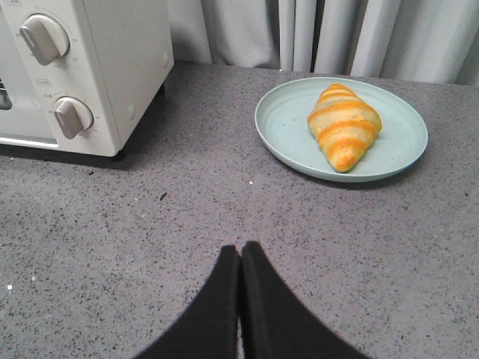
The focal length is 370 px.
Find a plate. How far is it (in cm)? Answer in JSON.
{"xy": [283, 108], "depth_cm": 49.7}
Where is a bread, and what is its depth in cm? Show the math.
Pixel: (345, 125)
Edge pixels: (314, 105), (366, 150)
Size in pixels = √((366 - 314)² + (150 - 105)²) = 69 px
Actual size ≈ 8.4 cm
Distance from the camera = focal length · actual size / size in pixels = 370 · 8.4 / 69 = 45.0 cm
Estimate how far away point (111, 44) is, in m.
0.342
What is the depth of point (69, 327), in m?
0.282
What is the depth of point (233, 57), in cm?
63.1
